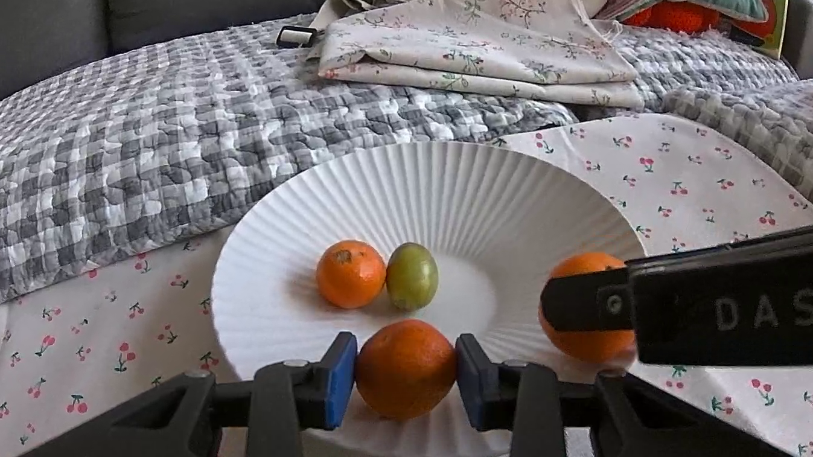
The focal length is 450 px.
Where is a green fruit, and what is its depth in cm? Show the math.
Pixel: (413, 271)
Edges: (385, 277), (438, 277)
Span in pixels = 438 − 385 = 53 px
True span ≈ 2.7 cm
Distance = focal length × true span / span in pixels = 450 × 2.7 / 53 = 22.9 cm
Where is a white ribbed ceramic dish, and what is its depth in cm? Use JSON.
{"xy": [497, 217], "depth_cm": 26.6}
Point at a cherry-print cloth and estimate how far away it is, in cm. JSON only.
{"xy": [41, 375], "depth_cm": 19.9}
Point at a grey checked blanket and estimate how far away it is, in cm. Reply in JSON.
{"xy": [145, 148], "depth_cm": 29.0}
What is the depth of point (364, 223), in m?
0.269
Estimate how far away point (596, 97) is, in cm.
36.8
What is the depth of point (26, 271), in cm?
24.1
